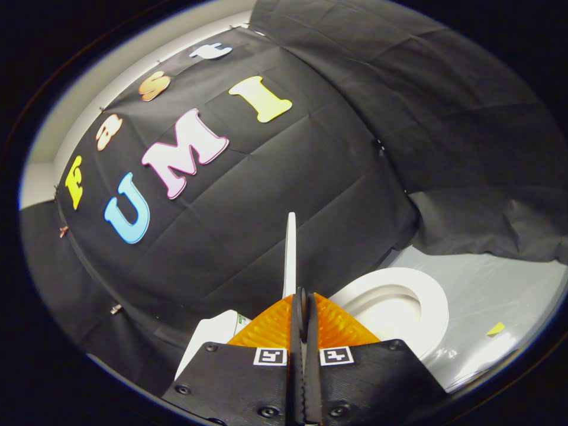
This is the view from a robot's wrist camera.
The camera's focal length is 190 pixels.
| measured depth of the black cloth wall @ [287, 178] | 70.8 cm |
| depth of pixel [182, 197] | 70.2 cm |
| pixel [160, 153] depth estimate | 68.1 cm |
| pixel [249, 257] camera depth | 73.1 cm |
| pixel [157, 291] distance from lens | 75.5 cm |
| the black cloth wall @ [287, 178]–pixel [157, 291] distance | 89.6 cm |
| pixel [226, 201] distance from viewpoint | 70.7 cm |
